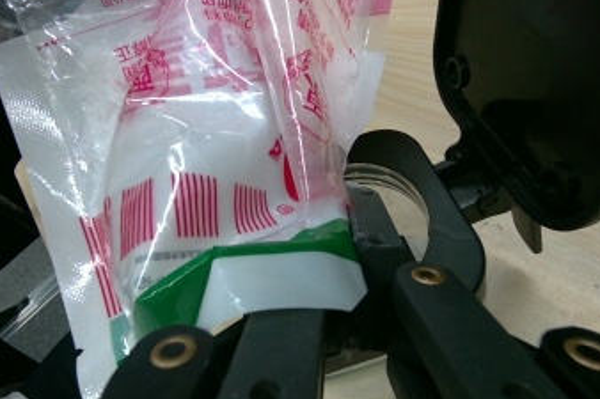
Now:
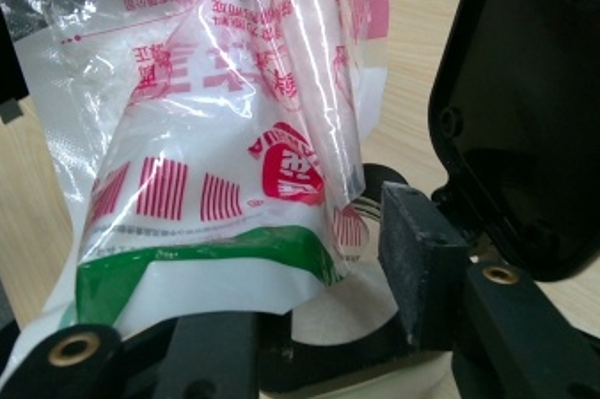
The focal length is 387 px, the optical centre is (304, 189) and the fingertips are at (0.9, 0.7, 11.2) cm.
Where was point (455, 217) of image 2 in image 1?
[472, 174]
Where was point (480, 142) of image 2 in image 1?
[489, 90]
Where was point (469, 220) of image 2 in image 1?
[487, 175]
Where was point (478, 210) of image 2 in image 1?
[495, 162]
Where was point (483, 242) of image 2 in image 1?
[503, 195]
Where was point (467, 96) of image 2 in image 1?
[471, 40]
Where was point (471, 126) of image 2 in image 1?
[478, 74]
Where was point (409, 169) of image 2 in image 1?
[420, 130]
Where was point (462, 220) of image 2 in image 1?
[480, 177]
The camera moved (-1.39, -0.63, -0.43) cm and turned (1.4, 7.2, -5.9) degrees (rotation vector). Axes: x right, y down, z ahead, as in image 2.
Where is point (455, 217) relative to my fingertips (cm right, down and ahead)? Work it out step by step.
Same point in image 1: (472, 174)
Lens distortion: small
Corrected for the turn = (472, 174) rotated by (-1.4, -7.2, 5.9) degrees = (417, 198)
Shift in x = 417 − 455 = -38 px
Pixels from centre = 417 − 304 = 113 px
Depth = (focal length × move right − pixels from centre × move ahead) ÷ shift = (387 × (-1.39) − 113 × (-0.43)) ÷ (-38) = (-537.93 − (-48.59)) ÷ (-38) = -489.34 ÷ (-38) = 12.9 cm
Right of the camera = (x − centre x) × depth ÷ focal length = (455 − 304) × 12.9 ÷ 387 = 5.0 cm
Down from the camera = (y − centre y) × depth ÷ focal length = (217 − 189) × 12.9 ÷ 387 = 0.9 cm
From the fingertips = (right, down, depth) − fingertips = (5.0, 0.9, 12.9) − (0.9, 0.7, 11.2) = (4.1, 0.2, 1.7) cm
Between the fingers? maybe
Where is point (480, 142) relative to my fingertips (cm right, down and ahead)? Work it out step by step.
Same point in image 1: (489, 90)
Lens distortion: small
Corrected for the turn = (489, 90) rotated by (-1.4, -7.2, 5.9) degrees = (440, 121)
Shift in x = 440 − 480 = -40 px
Pixels from centre = 440 − 304 = 136 px
Depth = (focal length × move right − pixels from centre × move ahead) ÷ shift = (387 × (-1.39) − 136 × (-0.43)) ÷ (-40) = (-537.93 − (-58.48)) ÷ (-40) = -479.45 ÷ (-40) = 12.0 cm
Right of the camera = (x − centre x) × depth ÷ focal length = (480 − 304) × 12.0 ÷ 387 = 5.5 cm
Down from the camera = (y − centre y) × depth ÷ focal length = (142 − 189) × 12.0 ÷ 387 = -1.5 cm
From the fingertips = (right, down, depth) − fingertips = (5.5, -1.5, 12.0) − (0.9, 0.7, 11.2) = (4.6, -2.2, 0.8) cm
Between the fingers? no
